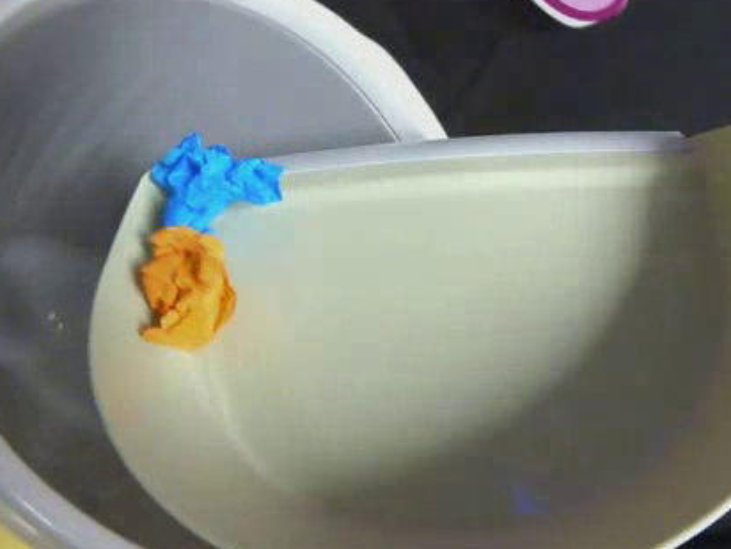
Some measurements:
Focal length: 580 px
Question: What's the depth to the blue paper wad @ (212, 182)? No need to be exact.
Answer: Approximately 19 centimeters.

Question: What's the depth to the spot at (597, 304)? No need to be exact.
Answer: Approximately 16 centimeters.

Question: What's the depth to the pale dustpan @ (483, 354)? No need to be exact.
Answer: Approximately 16 centimeters.

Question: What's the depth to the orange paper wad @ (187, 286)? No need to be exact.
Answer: Approximately 18 centimeters.

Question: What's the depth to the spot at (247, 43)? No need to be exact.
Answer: Approximately 18 centimeters.

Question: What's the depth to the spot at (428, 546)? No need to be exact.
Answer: Approximately 13 centimeters.

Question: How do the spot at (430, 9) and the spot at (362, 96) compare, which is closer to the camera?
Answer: Should be the spot at (362, 96).

